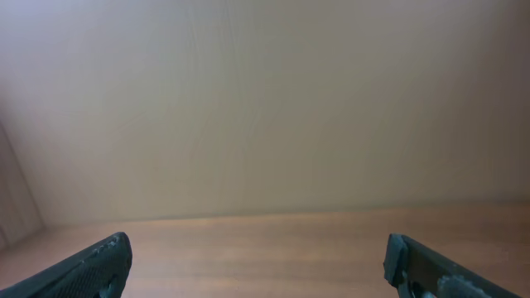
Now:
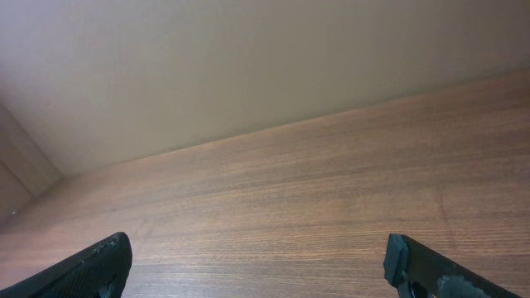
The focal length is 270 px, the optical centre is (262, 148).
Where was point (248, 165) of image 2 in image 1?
[241, 252]
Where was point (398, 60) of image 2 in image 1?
[386, 176]
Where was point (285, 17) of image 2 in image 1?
[294, 125]
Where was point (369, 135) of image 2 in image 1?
[357, 242]
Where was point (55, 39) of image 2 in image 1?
[86, 102]
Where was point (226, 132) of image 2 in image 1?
[223, 210]
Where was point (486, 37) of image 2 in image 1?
[457, 171]
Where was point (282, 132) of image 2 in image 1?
[277, 221]
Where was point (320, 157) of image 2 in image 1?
[311, 257]
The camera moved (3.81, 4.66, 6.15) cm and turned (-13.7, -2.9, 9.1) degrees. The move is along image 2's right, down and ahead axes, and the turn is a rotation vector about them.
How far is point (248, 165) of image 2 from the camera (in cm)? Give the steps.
Same point in image 1: (241, 252)
Lens distortion: small
Corrected for the turn = (241, 252) rotated by (13.7, 2.9, -9.1) degrees = (266, 184)
Shift in y = 184 - 165 = 19 px
Pixels from centre = 184 - 148 = 36 px
Depth = (focal length × move down - pixels from centre × move ahead) / shift = (270 × 4.66 - 36 × 6.15) / 19 = (1258.2 - 221.4) / 19 = 1036.8 / 19 = 54.6 cm
